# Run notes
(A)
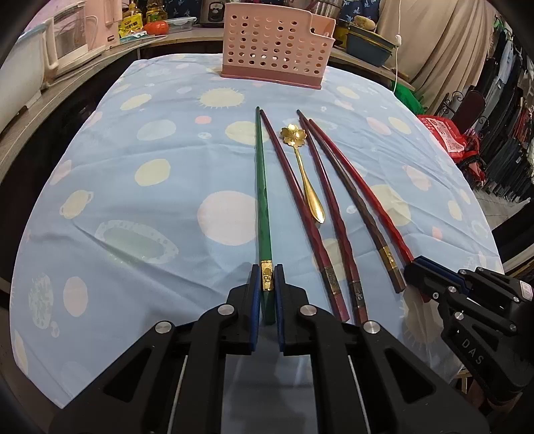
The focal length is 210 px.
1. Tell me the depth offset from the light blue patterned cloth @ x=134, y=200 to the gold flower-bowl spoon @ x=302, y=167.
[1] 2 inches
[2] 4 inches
[1] 2 inches
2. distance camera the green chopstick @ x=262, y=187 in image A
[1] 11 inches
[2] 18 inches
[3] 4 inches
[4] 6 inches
[4] 6 inches
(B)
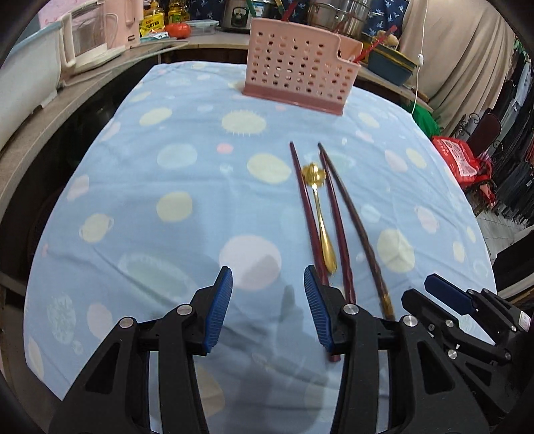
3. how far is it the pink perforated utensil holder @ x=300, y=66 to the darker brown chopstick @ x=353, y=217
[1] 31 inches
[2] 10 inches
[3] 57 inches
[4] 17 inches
[2] 10 inches
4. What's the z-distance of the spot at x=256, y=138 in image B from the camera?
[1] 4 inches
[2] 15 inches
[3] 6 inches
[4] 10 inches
[4] 10 inches
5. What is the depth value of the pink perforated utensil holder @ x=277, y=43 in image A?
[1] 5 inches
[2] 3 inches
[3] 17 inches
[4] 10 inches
[4] 10 inches
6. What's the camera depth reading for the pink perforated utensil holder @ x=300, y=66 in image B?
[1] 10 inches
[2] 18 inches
[1] 10 inches
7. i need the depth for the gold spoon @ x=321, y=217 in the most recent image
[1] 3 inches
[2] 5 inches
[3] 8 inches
[3] 8 inches
